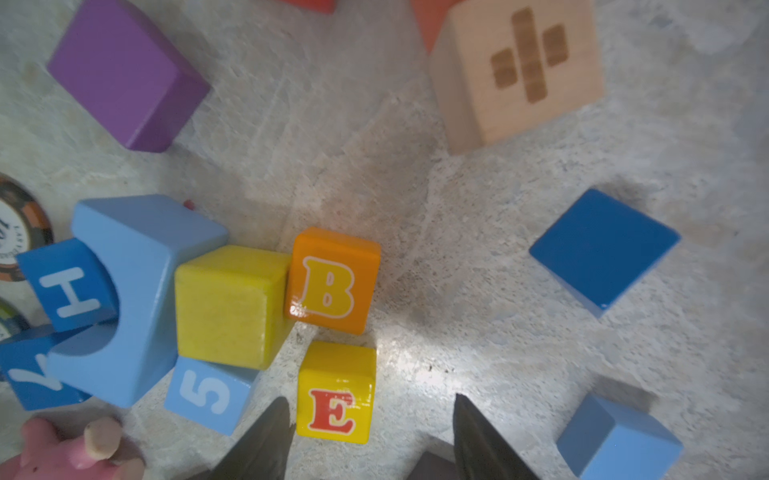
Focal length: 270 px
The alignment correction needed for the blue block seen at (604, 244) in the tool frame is 7.5 centimetres right and 5.0 centimetres up.
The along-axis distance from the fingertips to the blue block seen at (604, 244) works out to 1.7 centimetres.
